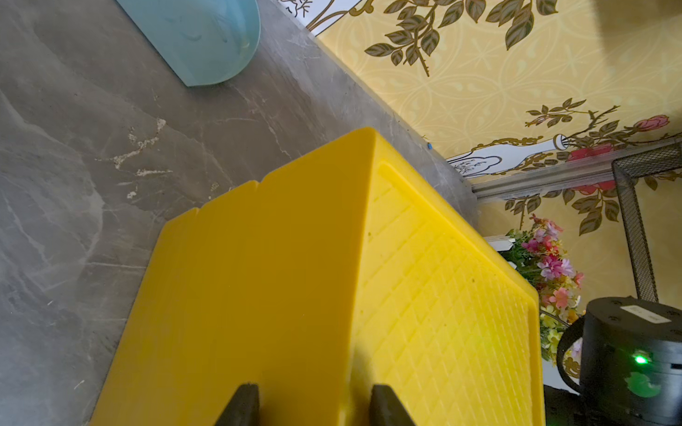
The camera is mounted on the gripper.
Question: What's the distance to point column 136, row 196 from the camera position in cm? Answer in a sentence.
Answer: Relative to the camera, point column 136, row 196 sits at a depth of 24.0 cm.

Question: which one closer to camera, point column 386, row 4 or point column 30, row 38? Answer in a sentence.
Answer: Looking at point column 386, row 4 and point column 30, row 38, what sits nearer the lens is point column 30, row 38.

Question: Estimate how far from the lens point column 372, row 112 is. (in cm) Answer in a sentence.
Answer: In this image, the depth of point column 372, row 112 is roughly 52.0 cm.

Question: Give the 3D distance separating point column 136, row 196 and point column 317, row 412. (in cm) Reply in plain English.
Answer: Straight-line distance, point column 136, row 196 to point column 317, row 412: 23.8 cm.

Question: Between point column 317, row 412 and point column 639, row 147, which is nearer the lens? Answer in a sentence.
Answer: Between point column 639, row 147 and point column 317, row 412, the one that comes first in depth is point column 317, row 412.

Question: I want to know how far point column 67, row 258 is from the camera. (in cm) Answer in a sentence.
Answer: Looking through the camera, point column 67, row 258 is about 20.0 cm away.

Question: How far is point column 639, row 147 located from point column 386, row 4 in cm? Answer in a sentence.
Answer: The Euclidean distance from point column 639, row 147 to point column 386, row 4 measures 55.5 cm.

